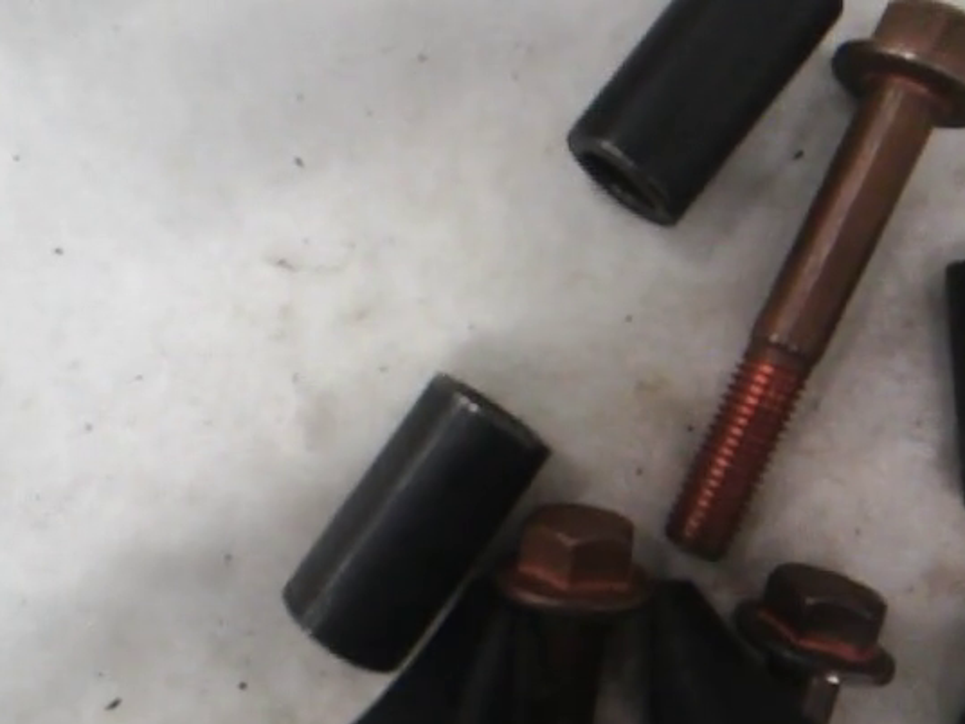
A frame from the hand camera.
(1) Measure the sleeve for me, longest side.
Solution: 3.3 cm
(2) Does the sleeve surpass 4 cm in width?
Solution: Nope
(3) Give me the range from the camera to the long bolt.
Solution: 10.9 cm
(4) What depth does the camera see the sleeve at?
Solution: 10.0 cm
